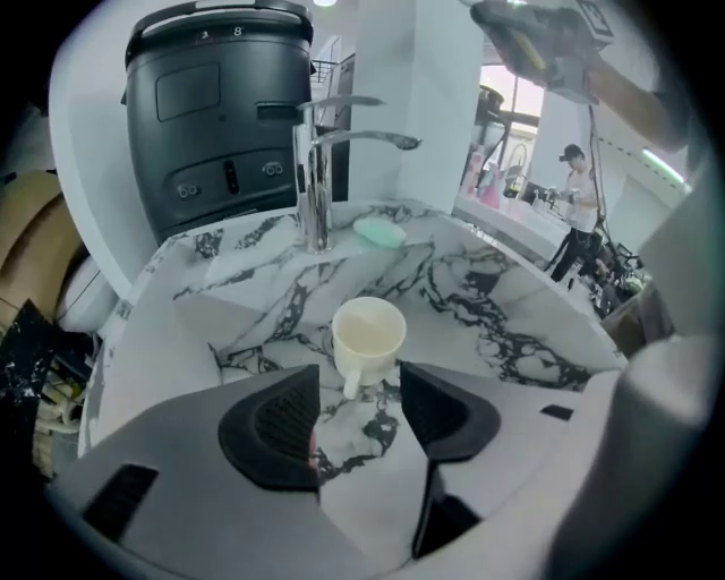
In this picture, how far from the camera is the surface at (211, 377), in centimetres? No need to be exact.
It's about 17 centimetres away.
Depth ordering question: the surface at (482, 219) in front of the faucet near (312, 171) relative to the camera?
No.
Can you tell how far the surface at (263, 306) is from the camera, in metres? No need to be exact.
Depth: 0.21 metres.
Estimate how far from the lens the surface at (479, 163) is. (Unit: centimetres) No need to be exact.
The camera is 48 centimetres from the surface at (479, 163).
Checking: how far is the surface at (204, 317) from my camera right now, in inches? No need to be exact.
It's about 7 inches away.
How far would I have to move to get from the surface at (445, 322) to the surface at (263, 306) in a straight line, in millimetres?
About 308 millimetres apart.
